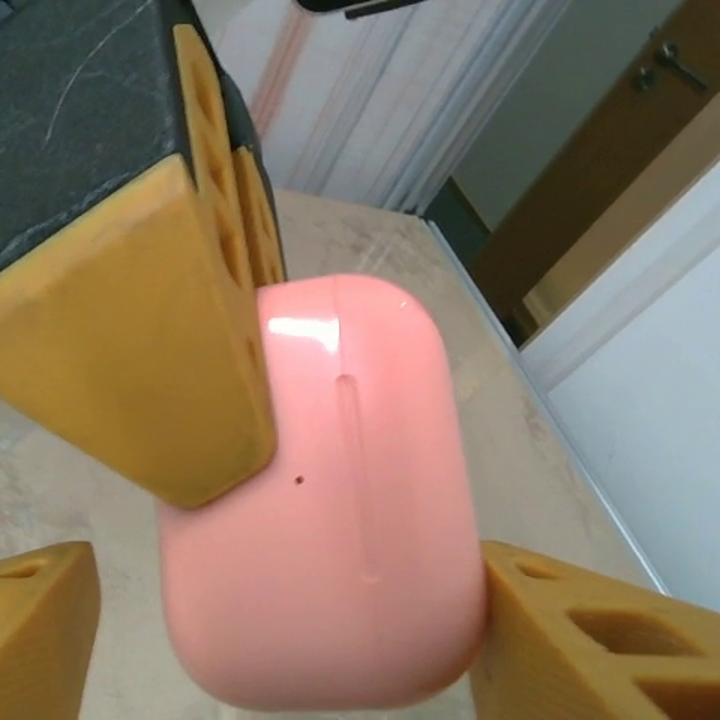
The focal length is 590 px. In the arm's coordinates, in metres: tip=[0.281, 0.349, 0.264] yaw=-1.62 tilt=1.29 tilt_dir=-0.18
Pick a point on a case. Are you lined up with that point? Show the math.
Case: at (324, 512)
Spot straight below the gripper: (279, 569)
Error right in the picture ≈ -0.004 m
Error up in the picture ≈ -0.002 m
Picture right, in the arm's axes = (cos(yaw), sin(yaw)) = (cos(-1.62), sin(-1.62)) = (-0.049, -0.999)
Picture up, in the arm's axes = (-sin(yaw), cos(yaw)) = (0.999, -0.049)
Move = error right × picture right + error up × picture up = -0.004 × (-0.049, -0.999) + (-0.002) × (0.999, -0.049) = (-0.002, 0.004) m
Target = tip + move = (0.281, 0.349) + (-0.002, 0.004) = (0.279, 0.353) m
Distance to move = √((-0.002)² + 0.004²) = 0.004 m
Lined up (within 0.02 m)? 0.004 < 0.02, so yes
